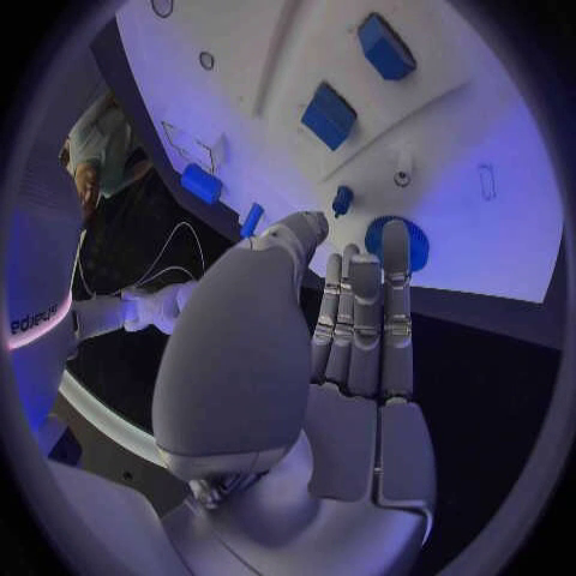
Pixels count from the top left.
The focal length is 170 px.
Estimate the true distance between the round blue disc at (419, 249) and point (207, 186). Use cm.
26.9 cm
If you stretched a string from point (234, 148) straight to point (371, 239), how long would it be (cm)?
15.4 cm
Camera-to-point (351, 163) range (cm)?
9.9 cm
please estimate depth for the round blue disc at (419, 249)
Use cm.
11.1 cm
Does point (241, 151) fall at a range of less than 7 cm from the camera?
No
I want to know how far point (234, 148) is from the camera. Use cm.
13.9 cm
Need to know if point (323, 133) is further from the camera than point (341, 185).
No
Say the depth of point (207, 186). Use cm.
20.7 cm
